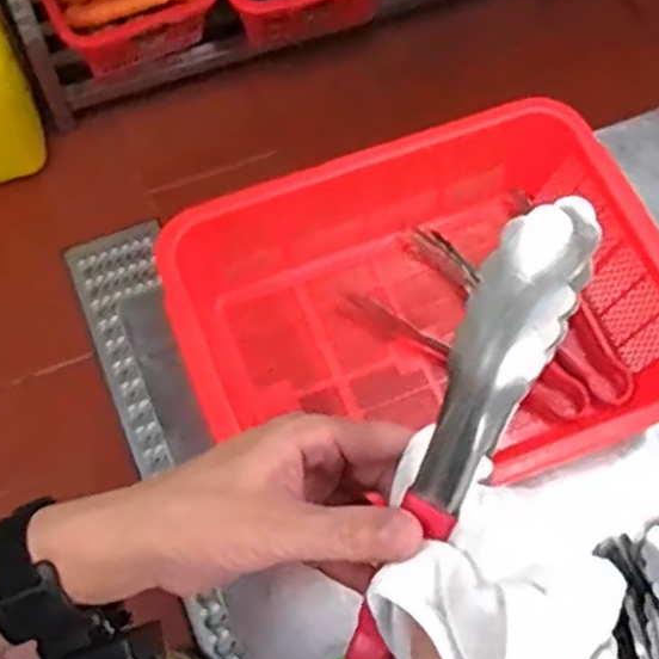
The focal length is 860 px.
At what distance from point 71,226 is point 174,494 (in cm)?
163.8

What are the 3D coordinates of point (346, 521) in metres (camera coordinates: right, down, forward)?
(0.007, 0.077, 0.346)

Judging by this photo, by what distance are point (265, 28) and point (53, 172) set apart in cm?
54.0

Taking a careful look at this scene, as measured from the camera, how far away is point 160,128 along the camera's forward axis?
1.89 metres

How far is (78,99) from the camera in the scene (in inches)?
68.71

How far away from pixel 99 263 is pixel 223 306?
94.9 centimetres

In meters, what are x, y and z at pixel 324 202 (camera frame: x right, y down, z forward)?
(-0.005, -0.116, 0.786)

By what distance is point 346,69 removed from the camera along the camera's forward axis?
2.00m

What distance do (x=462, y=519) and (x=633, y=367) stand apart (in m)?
0.49

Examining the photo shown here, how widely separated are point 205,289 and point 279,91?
127.9 centimetres

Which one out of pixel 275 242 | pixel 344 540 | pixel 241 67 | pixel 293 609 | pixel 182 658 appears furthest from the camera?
pixel 241 67

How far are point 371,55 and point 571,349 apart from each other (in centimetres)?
138.7

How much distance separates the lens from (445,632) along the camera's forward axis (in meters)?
0.32

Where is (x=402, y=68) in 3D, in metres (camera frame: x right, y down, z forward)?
(0.170, -0.606, 2.012)

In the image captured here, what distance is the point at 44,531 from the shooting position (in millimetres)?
374

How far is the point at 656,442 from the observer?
77.5cm

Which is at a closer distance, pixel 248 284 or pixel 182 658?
pixel 248 284

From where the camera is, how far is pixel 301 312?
800 mm

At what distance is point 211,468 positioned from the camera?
36.9cm

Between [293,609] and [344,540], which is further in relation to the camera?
[293,609]

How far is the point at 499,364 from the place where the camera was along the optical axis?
1.048 ft

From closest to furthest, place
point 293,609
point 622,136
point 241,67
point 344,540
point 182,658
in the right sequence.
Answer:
point 344,540, point 293,609, point 622,136, point 182,658, point 241,67

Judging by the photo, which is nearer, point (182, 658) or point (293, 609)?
point (293, 609)
